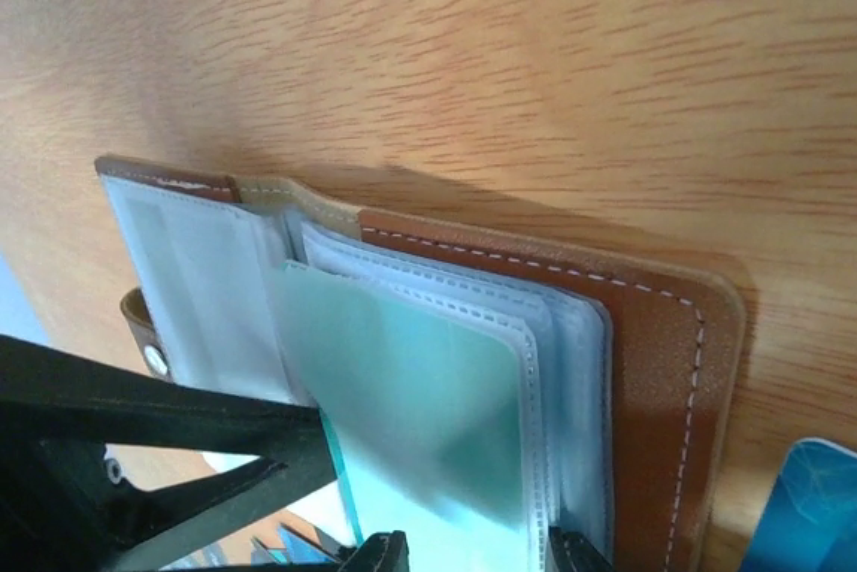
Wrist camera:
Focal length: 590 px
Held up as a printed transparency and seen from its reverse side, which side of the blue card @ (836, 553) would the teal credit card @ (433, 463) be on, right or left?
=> Right.
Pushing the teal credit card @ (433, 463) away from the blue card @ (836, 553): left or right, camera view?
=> Left.
